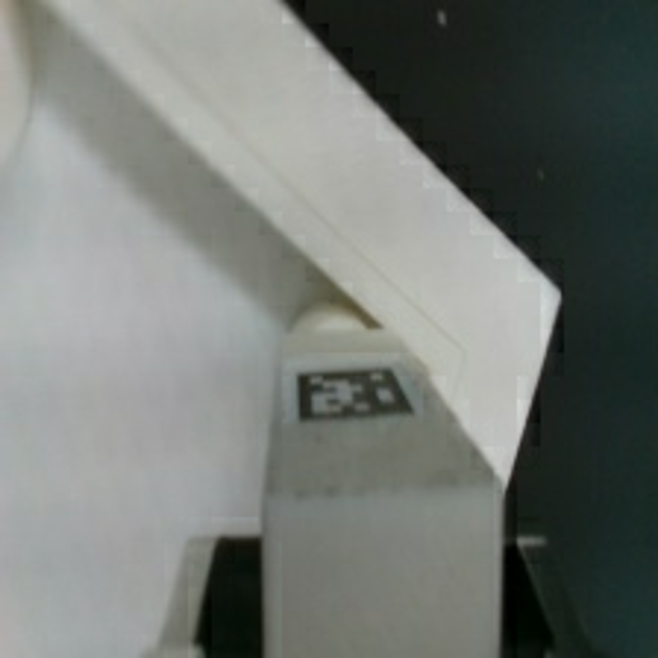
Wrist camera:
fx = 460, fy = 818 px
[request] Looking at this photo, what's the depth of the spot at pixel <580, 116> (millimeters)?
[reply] 151 millimeters
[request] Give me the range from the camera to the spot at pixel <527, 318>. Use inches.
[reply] 4.8 inches
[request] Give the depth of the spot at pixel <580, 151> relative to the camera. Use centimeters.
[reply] 15.2 centimeters
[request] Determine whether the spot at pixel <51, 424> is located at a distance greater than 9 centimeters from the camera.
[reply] yep
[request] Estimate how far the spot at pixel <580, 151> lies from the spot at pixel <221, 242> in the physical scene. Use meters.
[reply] 0.116 meters
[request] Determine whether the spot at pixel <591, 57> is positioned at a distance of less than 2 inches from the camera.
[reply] nope
